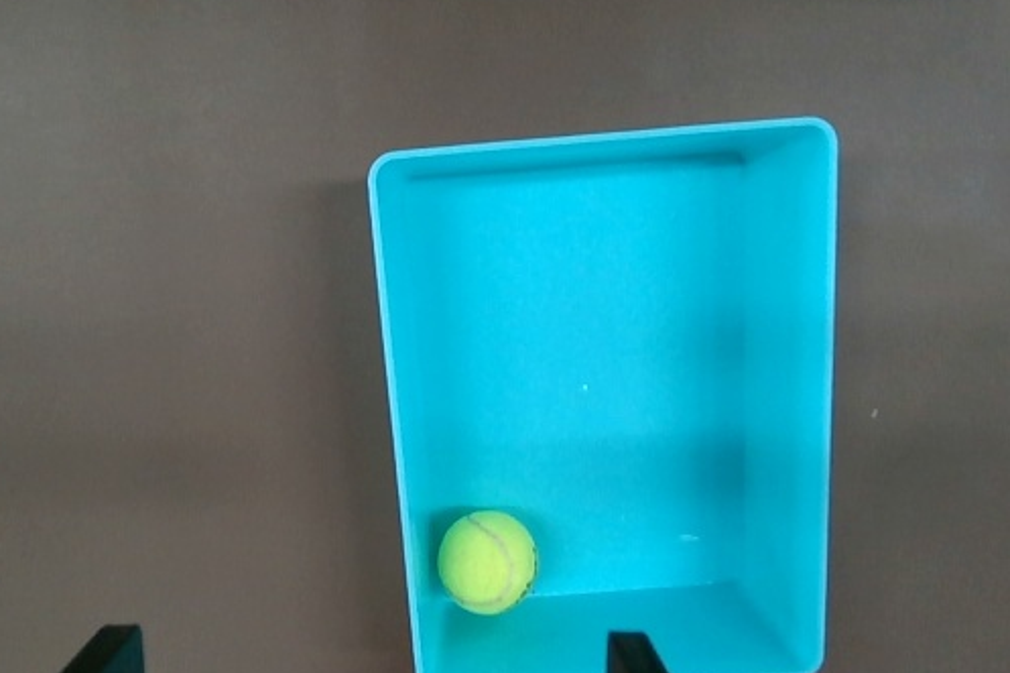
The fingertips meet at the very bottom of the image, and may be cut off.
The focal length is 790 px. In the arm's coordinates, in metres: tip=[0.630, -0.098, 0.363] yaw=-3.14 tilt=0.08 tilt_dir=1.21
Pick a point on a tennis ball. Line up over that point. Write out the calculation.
Tennis ball: pixel (486, 558)
Spot straight below the gripper: (426, 351)
Offset right in the picture ≈ 0.037 m
Offset up in the picture ≈ -0.123 m
Picture right, in the arm's axes = (cos(yaw), sin(yaw)) = (cos(-3.14), sin(-3.14)) = (-1.000, -0.002)
Picture up, in the arm's axes = (-sin(yaw), cos(yaw)) = (0.002, -1.000)
Move = offset right × picture right + offset up × picture up = 0.037 × (-1.000, -0.002) + (-0.123) × (0.002, -1.000) = (-0.037, 0.123) m
Target = tip + move = (0.630, -0.098) + (-0.037, 0.123) = (0.593, 0.025) m
Distance to move = √((-0.037)² + 0.123²) = 0.128 m
Lined up to begin with (within 0.02 m)? 0.128 ≥ 0.02, so no
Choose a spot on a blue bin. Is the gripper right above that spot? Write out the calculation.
Blue bin: pixel (592, 362)
Spot straight below the gripper: (426, 351)
Offset right in the picture ≈ 0.110 m
Offset up in the picture ≈ -0.009 m
Picture right, in the arm's axes = (cos(yaw), sin(yaw)) = (cos(-3.14), sin(-3.14)) = (-1.000, -0.002)
Picture up, in the arm's axes = (-sin(yaw), cos(yaw)) = (0.002, -1.000)
Move = offset right × picture right + offset up × picture up = 0.110 × (-1.000, -0.002) + (-0.009) × (0.002, -1.000) = (-0.110, 0.009) m
Target = tip + move = (0.630, -0.098) + (-0.110, 0.009) = (0.520, -0.089) m
Distance to move = √((-0.110)² + 0.009²) = 0.110 m
Lined up (within 0.02 m)? 0.110 ≥ 0.02, so no
